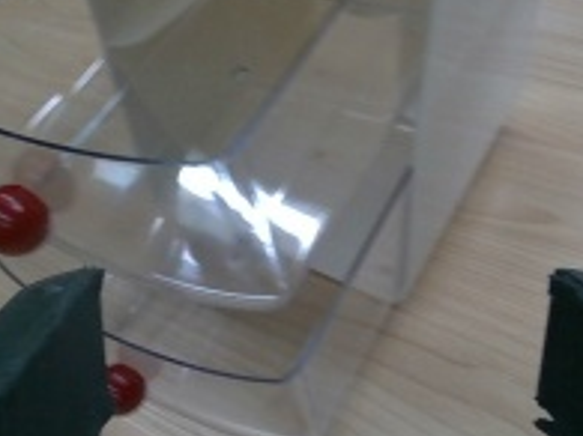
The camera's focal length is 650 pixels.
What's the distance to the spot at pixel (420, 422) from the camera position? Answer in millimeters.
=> 234 mm or so.
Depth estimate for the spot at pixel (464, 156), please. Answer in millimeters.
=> About 274 mm from the camera.
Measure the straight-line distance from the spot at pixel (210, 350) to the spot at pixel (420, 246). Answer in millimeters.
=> About 95 mm, straight-line.
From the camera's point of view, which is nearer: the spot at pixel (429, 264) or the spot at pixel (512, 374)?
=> The spot at pixel (512, 374), by the look of it.
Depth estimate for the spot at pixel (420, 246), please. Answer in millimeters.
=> It's about 251 mm away.
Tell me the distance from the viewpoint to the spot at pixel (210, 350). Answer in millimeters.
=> Depth: 265 mm.
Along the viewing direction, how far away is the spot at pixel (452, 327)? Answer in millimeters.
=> Somewhere near 264 mm.
